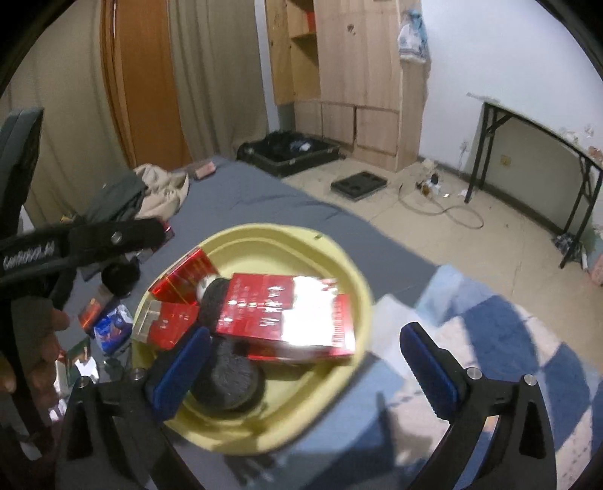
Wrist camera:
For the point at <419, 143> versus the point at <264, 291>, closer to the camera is the point at <264, 291>.
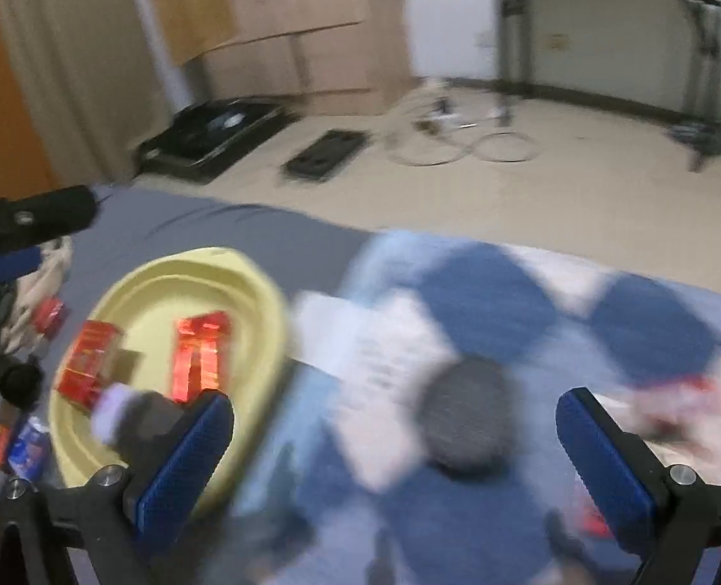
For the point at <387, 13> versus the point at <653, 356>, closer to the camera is the point at <653, 356>.
